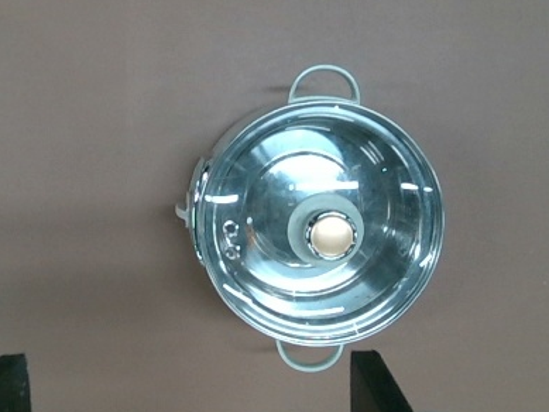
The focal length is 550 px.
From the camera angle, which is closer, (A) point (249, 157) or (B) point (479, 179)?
(A) point (249, 157)

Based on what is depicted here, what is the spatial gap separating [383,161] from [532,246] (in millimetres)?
260

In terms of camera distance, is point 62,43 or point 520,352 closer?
point 62,43

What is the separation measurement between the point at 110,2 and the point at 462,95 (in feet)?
1.426

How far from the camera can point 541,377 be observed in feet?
2.399

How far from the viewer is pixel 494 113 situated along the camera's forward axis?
67.8 cm

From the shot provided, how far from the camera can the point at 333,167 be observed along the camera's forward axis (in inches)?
24.79

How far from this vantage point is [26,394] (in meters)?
0.148

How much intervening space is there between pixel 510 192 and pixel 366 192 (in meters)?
0.200

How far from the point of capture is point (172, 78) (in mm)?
631

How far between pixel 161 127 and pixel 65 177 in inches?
5.11

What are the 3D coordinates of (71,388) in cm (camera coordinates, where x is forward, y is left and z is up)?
(67.1, 25.2, -22.5)

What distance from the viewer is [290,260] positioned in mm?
606

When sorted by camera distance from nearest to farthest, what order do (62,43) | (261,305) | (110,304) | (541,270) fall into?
(261,305), (62,43), (110,304), (541,270)

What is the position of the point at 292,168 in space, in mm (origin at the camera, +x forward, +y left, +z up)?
(626, -20, 43)

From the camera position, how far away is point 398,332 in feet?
2.308

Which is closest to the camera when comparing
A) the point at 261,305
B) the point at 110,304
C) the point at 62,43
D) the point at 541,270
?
the point at 261,305

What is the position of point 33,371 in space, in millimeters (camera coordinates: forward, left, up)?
(663, 298, -204)

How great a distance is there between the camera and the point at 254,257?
59.5 centimetres

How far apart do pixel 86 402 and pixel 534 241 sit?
0.587 meters

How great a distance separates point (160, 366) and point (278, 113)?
356mm

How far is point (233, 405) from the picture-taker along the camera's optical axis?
0.695m
